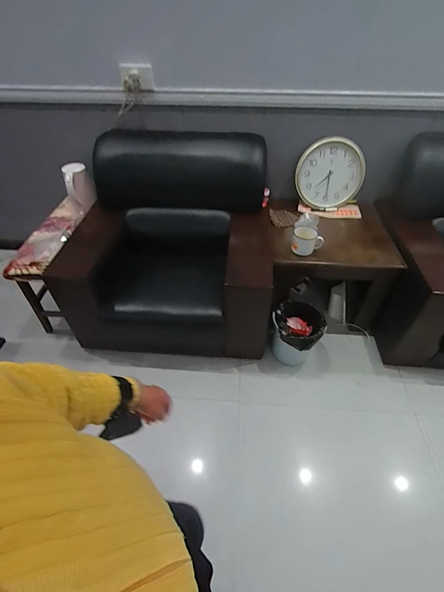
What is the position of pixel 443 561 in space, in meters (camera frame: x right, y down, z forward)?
(0.768, 0.920, 1.051)

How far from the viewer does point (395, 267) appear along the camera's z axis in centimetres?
135.5

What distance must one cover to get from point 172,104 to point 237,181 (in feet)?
1.57

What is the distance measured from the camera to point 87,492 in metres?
0.22

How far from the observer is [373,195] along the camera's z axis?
5.318 feet

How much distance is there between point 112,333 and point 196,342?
0.40 m

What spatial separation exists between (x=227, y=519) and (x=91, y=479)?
1174 millimetres

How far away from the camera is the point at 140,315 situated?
1372 mm

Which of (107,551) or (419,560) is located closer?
(107,551)

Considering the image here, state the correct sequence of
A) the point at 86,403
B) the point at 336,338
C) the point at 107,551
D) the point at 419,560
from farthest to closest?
the point at 336,338
the point at 419,560
the point at 86,403
the point at 107,551

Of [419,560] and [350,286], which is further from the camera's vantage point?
[350,286]

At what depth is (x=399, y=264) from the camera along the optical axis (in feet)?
4.42

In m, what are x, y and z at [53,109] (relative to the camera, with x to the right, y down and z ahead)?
(-0.803, -0.887, 1.445)

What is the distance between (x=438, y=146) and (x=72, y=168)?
183.4cm

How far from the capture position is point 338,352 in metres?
1.58

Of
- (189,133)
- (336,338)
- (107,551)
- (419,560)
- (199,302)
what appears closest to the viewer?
(107,551)

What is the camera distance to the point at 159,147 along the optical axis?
1.45 meters

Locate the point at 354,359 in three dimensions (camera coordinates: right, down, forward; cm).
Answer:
(67.0, 32.3, 153.9)

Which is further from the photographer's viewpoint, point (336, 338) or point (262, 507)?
point (336, 338)

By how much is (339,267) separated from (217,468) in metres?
1.03

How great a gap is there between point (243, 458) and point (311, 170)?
4.693ft

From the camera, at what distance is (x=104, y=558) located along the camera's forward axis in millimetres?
200

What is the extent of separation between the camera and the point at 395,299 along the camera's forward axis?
1.48 metres
